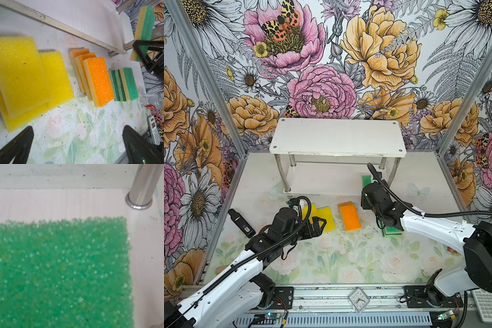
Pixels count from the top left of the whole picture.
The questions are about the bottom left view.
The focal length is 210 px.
Distance of pixel (152, 259) from the lens?

219 mm.

Please tell me the depth of the green sponge seen at (46, 312) as seen from the camera.

73 mm.

how far away is pixel (147, 304) from the green sponge seen at (46, 312)

139 mm.

Please tell me the depth of pixel (147, 304) as seen from the camera.

189 mm.

More than 100 mm between the camera and pixel (88, 284)? Answer yes or no.

No.

I need the actual distance from pixel (152, 259) to pixel (77, 280), not the on-screen one.

159 mm.

